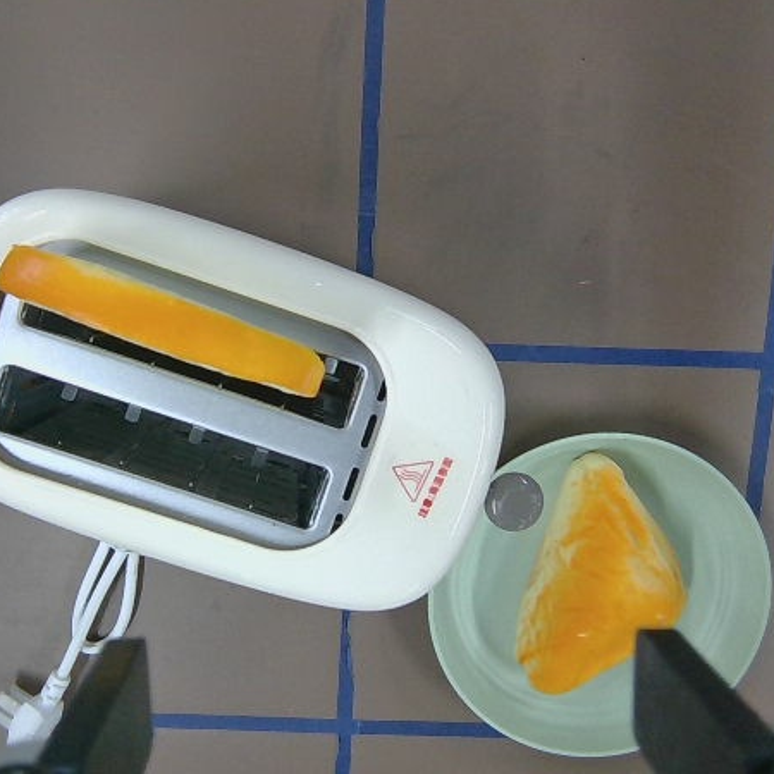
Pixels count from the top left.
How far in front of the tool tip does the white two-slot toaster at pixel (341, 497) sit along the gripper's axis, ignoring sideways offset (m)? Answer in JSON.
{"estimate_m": 0.149}
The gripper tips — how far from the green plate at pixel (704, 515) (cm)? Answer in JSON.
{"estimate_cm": 37.5}
